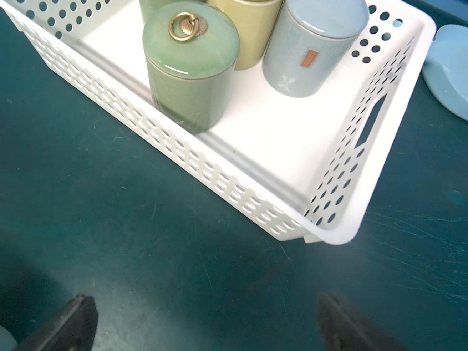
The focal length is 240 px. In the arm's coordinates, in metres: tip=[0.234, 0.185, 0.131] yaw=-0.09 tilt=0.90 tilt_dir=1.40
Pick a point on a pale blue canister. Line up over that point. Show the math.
Pale blue canister: pixel (322, 21)
Where the gripper would land: (189, 305)
Offset right in the picture ≈ 0.110 m
Offset up in the picture ≈ 0.219 m
Picture right, in the arm's axes = (cos(yaw), sin(yaw)) = (cos(-0.09), sin(-0.09)) = (0.996, -0.090)
Picture up, in the arm's axes = (-sin(yaw), cos(yaw)) = (0.090, 0.996)
Move = offset right * picture right + offset up * picture up = 0.110 * (0.996, -0.090) + 0.219 * (0.090, 0.996) = (0.129, 0.208) m
Goal = tip + move = (0.234, 0.185) + (0.129, 0.208) = (0.363, 0.393) m
Length of the move = sqrt(0.129^2 + 0.208^2) = 0.245 m
Lined up already (within 0.02 m)? 0.245 >= 0.02, so no
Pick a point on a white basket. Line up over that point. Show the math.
White basket: pixel (284, 159)
Where the gripper would land: (189, 305)
Offset right in the picture ≈ 0.102 m
Offset up in the picture ≈ 0.138 m
Picture right, in the arm's axes = (cos(yaw), sin(yaw)) = (cos(-0.09), sin(-0.09)) = (0.996, -0.090)
Picture up, in the arm's axes = (-sin(yaw), cos(yaw)) = (0.090, 0.996)
Move = offset right * picture right + offset up * picture up = 0.102 * (0.996, -0.090) + 0.138 * (0.090, 0.996) = (0.114, 0.128) m
Goal = tip + move = (0.234, 0.185) + (0.114, 0.128) = (0.348, 0.313) m
Length of the move = sqrt(0.114^2 + 0.128^2) = 0.171 m
Lined up already (within 0.02 m)? 0.171 >= 0.02, so no
